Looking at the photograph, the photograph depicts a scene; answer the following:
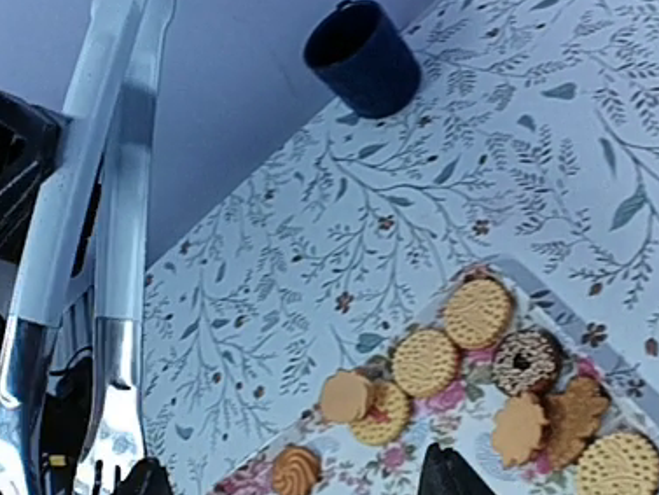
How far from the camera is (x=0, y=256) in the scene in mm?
207

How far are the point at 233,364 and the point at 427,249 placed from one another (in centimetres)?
20.2

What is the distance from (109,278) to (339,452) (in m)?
0.27

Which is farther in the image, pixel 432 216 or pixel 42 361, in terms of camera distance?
pixel 432 216

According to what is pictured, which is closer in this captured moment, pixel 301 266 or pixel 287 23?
pixel 301 266

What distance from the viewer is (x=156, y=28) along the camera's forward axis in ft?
0.64

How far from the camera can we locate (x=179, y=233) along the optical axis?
0.75 m

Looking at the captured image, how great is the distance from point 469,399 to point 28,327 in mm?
291

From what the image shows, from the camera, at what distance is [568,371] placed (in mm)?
337

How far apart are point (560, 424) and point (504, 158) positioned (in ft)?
0.72

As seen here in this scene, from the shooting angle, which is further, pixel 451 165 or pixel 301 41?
pixel 301 41

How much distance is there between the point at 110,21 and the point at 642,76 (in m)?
0.40

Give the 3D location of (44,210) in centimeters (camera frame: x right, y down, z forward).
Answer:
(-8.6, -1.0, 16.5)

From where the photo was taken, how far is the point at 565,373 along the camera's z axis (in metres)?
0.34

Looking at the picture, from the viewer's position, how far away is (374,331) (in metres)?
0.46

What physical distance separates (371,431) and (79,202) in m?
0.29

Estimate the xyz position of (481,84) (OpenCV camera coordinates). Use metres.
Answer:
(0.138, -0.143, 0.510)

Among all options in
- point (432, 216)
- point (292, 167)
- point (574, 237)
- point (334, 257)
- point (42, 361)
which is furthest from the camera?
point (292, 167)

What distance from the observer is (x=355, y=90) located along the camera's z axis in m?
0.54

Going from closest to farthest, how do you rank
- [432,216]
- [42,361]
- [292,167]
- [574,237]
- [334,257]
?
[42,361] < [574,237] < [432,216] < [334,257] < [292,167]

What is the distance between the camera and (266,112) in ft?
2.27

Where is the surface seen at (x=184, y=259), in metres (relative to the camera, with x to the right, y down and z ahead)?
(-0.161, 0.015, 0.650)

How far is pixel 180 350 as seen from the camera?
1.893 feet
